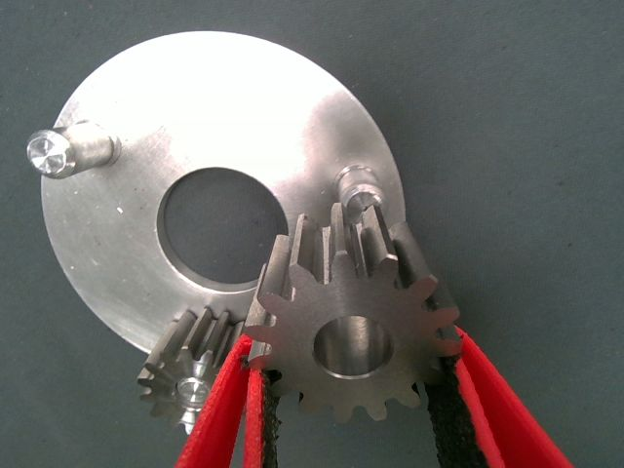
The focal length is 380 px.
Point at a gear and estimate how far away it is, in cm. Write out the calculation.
Pixel: (371, 346)
Endpoints: (262, 368), (428, 269)
Span in the image = sqrt((428 - 262)**2 + (368 - 269)**2) = 193 px
Physical span ~ 3.8 cm
Distance from the camera = focal length * physical span / span in the image = 380 * 3.8 / 193 = 7.5 cm
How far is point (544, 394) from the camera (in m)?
0.173
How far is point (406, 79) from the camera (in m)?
0.127
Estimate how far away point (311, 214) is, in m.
0.138
